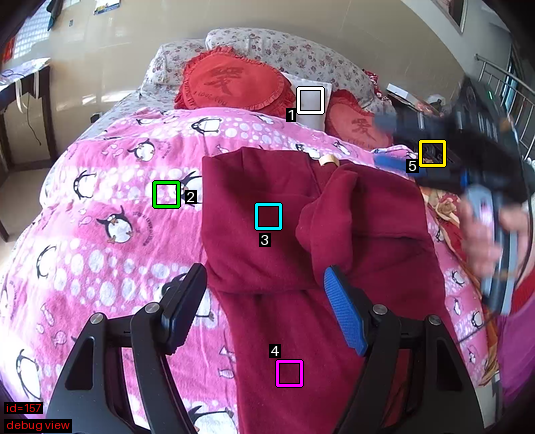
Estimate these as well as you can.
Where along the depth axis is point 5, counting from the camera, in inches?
35.4 inches
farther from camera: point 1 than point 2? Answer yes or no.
yes
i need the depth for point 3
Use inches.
9.2 inches
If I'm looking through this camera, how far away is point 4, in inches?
5.9 inches
